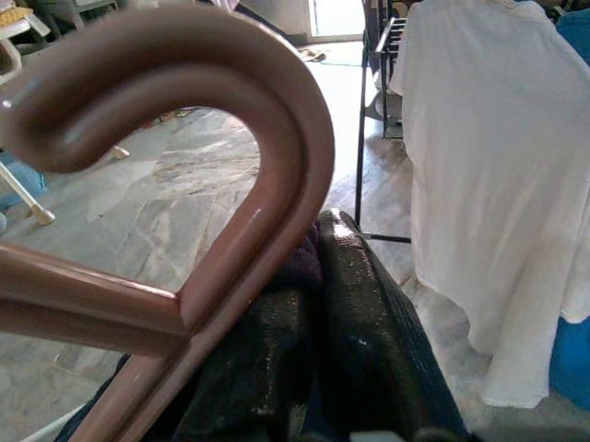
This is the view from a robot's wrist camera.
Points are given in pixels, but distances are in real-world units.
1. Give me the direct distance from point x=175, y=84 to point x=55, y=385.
About 123 cm.
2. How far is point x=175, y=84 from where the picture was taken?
About 7 cm.
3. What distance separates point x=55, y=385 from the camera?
About 101 cm.
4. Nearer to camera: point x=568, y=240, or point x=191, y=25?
Point x=191, y=25.
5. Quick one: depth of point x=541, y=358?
About 60 cm.
